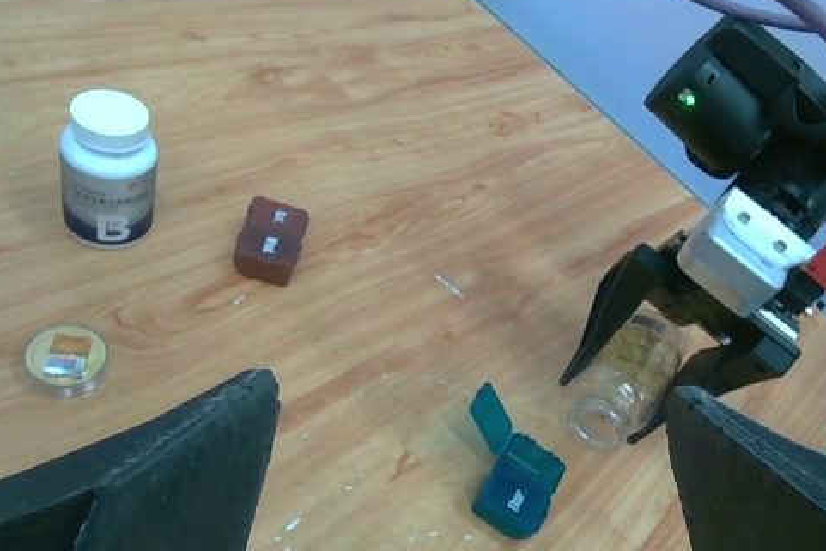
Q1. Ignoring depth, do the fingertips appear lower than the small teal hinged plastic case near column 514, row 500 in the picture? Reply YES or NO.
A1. NO.

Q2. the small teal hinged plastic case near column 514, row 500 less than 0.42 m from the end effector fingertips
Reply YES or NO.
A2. YES.

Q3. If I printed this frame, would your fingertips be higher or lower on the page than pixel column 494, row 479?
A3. Higher.

